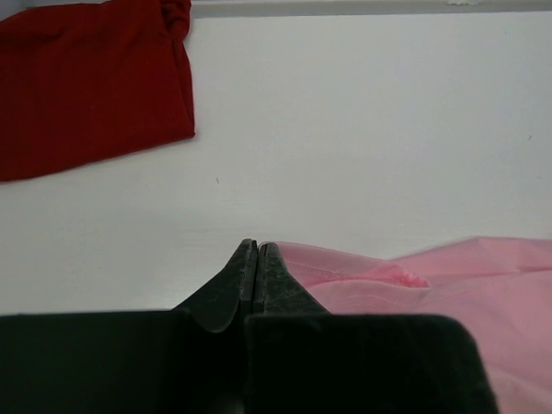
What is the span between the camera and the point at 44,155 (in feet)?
1.375

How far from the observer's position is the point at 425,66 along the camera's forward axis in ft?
1.510

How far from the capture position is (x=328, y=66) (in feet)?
1.526

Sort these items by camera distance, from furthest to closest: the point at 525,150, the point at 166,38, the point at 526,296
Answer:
the point at 166,38 → the point at 525,150 → the point at 526,296

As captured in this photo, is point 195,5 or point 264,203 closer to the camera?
point 264,203

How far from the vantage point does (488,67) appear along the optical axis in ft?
1.499

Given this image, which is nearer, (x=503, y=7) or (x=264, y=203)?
(x=264, y=203)

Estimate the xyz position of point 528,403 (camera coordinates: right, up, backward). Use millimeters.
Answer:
(220, -172, -316)

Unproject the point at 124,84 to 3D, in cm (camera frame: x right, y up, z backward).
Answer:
(-18.1, 14.5, -43.6)

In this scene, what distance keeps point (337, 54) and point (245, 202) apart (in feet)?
0.755

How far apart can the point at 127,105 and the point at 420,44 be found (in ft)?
1.228

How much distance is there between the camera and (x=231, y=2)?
1.689 ft

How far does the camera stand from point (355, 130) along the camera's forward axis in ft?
1.417

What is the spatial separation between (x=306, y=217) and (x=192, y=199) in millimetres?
127

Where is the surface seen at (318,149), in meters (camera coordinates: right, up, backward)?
(0.049, 0.066, -0.425)

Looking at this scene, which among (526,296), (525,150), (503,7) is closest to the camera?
(526,296)

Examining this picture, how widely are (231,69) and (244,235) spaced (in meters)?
0.221

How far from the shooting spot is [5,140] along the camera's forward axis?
16.58 inches

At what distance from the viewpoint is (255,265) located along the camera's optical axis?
0.113m

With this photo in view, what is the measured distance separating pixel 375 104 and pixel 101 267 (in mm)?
362

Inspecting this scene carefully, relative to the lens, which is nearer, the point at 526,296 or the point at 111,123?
the point at 526,296

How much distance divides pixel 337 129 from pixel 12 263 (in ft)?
1.276

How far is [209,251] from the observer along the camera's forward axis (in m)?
0.388
